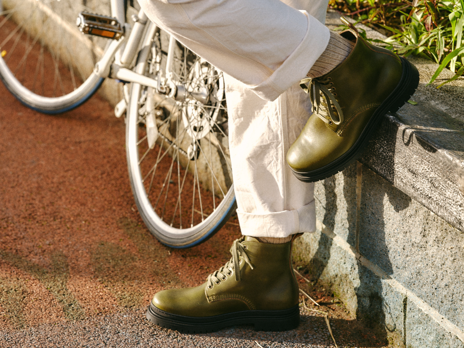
Question: Pick the nearer of the ribbed beige sock at <331, 55> and the leather upper at <241, 292>.
Answer: ribbed beige sock

Question: Need the camera-distance difference: the point at <208, 115> minus the olive green leather boot at <349, 108>. (Unit: cm)
Answer: 41

Question: Any idea how far the point at <105, 26> is from the point at <286, 29>? (Unit: cm)
Answer: 79

Question: Seen from the camera, which is farther off, the point at <450, 160> or the point at <105, 26>?
Answer: point at <105, 26>

